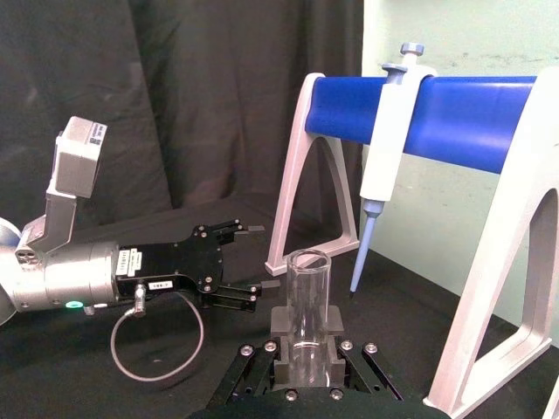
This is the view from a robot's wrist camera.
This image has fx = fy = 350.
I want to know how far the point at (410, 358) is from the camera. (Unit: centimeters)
About 36.8 cm.
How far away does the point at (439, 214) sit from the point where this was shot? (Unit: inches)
31.1 in.
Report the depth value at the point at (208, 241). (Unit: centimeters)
Somewhere near 36.0 cm.
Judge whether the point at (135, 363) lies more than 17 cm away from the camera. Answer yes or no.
Yes.
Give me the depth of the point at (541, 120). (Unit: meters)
Depth: 0.220 m.
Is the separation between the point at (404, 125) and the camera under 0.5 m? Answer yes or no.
Yes.
